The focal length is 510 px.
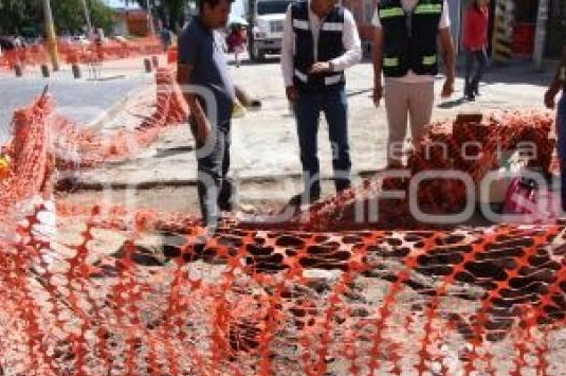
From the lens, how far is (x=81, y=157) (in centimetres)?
569

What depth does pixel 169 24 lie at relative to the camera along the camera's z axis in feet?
184

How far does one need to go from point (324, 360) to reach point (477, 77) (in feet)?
24.3

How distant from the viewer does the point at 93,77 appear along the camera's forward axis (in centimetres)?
1778

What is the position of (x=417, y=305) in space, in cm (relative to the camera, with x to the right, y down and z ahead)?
(72, 63, 269)

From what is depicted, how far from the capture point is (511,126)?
11.7 feet

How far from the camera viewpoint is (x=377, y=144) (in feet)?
19.5

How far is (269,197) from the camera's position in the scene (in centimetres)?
456

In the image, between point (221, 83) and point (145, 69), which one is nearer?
point (221, 83)

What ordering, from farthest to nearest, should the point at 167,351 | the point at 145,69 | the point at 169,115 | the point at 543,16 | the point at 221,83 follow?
the point at 145,69 → the point at 543,16 → the point at 169,115 → the point at 221,83 → the point at 167,351

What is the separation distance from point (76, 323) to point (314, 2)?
8.06ft

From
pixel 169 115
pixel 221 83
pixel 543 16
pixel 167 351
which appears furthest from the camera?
pixel 543 16

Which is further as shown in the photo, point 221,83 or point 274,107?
point 274,107

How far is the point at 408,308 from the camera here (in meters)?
2.65

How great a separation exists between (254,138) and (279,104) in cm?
281

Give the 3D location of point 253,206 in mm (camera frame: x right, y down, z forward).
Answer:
(-238, 148, 4370)

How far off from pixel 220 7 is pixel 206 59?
0.36 m

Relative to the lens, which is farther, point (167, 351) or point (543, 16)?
point (543, 16)

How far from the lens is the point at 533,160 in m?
3.67

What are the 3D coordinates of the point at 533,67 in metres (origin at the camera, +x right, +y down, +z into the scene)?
(7.24, -3.48, 13.81)

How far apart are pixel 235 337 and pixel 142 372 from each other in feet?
1.31

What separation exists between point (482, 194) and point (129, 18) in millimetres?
54081

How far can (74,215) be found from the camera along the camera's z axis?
356cm
